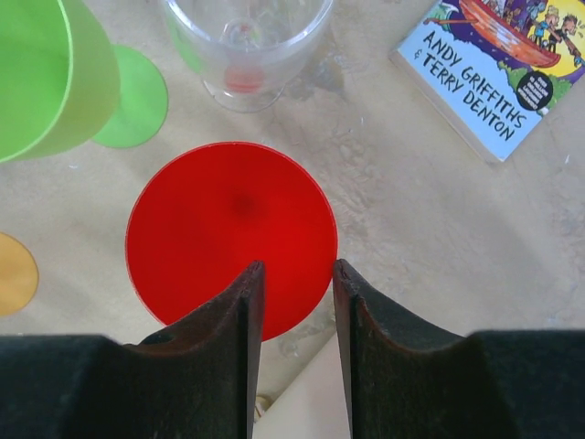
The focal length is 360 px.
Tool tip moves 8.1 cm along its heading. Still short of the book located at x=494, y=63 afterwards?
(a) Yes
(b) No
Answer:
a
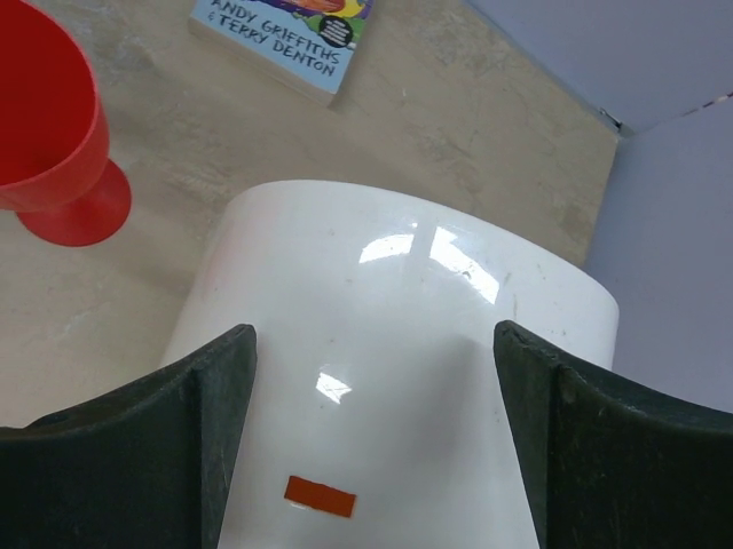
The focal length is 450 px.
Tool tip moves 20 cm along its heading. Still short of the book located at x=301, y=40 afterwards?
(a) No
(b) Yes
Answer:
b
